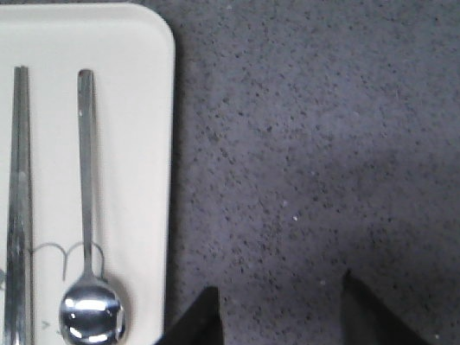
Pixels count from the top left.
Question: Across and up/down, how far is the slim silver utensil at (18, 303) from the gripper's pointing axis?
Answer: Move 15.3 cm left and 7.5 cm down.

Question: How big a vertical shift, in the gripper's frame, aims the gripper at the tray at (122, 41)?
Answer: I'd say 6.8 cm up.

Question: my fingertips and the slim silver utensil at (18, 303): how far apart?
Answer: roughly 20.5 cm

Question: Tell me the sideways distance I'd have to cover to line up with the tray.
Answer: 10.7 cm left, roughly.

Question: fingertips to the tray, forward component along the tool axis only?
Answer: Something like 21.0 cm.

